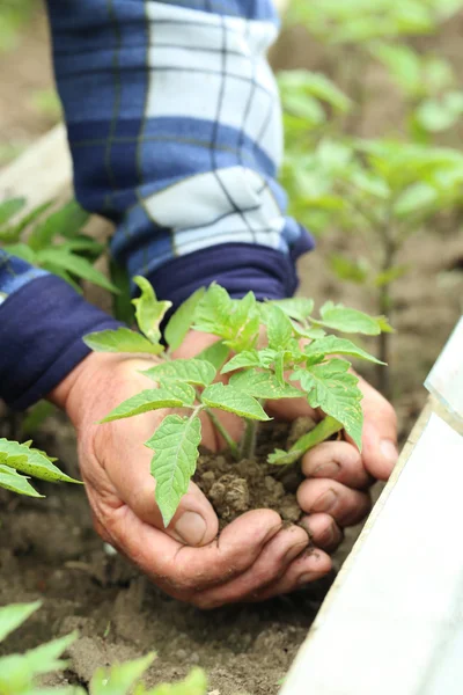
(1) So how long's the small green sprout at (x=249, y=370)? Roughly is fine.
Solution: 15 centimeters.
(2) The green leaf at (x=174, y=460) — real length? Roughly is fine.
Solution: 7 centimeters.
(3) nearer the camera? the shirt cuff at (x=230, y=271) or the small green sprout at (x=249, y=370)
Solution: The small green sprout.
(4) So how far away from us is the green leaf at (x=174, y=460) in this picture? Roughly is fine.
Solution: 63 centimeters.
